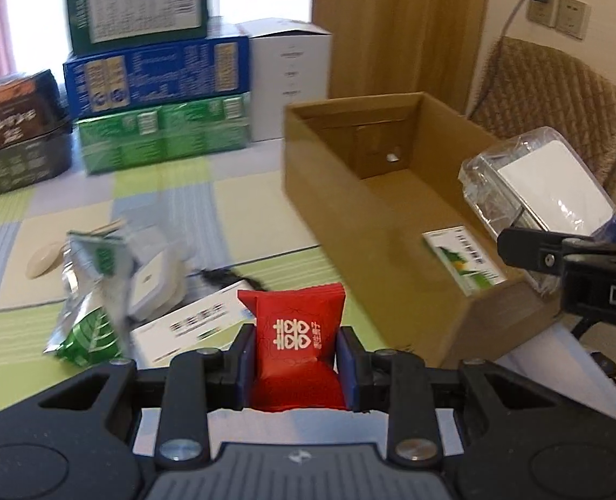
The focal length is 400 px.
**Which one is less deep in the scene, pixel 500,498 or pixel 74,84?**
Pixel 500,498.

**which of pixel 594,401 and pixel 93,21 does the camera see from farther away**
Pixel 93,21.

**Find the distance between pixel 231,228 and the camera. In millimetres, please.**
473 millimetres.

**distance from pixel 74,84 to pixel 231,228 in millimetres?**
305 millimetres.

